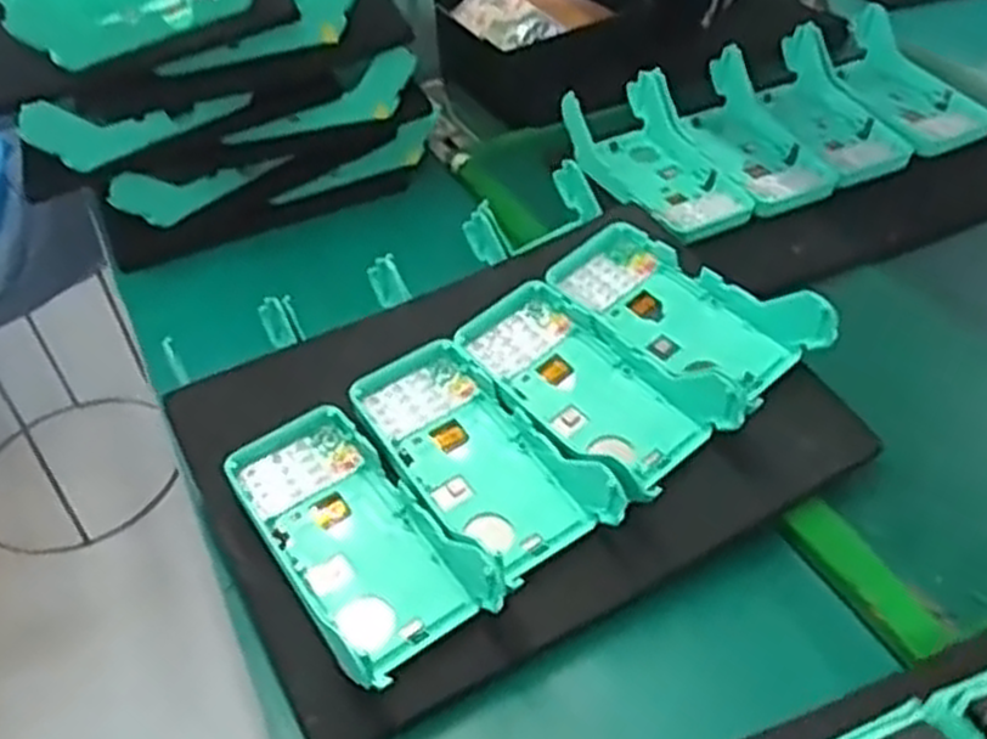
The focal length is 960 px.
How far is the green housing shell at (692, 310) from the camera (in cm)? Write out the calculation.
Edges: (573, 253), (829, 346)
Physical size ≈ 16.5 cm
Size in the image = √((829 − 573)² + (346 − 253)²) = 272 px
Distance from the camera = focal length × physical size ÷ size in the image = 960 × 16.5 ÷ 272 = 58.2 cm
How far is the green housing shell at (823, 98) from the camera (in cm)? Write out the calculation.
Edges: (783, 39), (889, 174)
Physical size ≈ 14.2 cm
Size in the image = √((889 − 783)² + (174 − 39)²) = 172 px
Distance from the camera = focal length × physical size ÷ size in the image = 960 × 14.2 ÷ 172 = 79.3 cm
